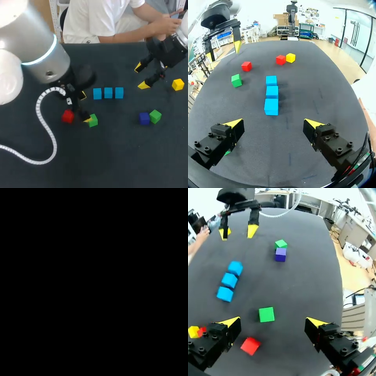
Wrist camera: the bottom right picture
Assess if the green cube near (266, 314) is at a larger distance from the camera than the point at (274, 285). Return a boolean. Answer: False
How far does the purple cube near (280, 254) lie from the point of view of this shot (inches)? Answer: 9.8 in.
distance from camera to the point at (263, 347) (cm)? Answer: 17.0 cm.
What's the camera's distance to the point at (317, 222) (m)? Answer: 0.428 m.
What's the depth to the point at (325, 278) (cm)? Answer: 26.3 cm.
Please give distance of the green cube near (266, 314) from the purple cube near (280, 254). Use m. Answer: 0.166 m.
